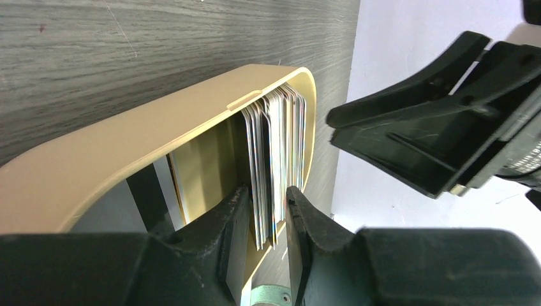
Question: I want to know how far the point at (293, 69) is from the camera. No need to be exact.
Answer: 0.15 m

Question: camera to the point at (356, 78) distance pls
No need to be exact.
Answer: 0.53 m

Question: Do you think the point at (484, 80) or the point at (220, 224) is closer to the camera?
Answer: the point at (220, 224)

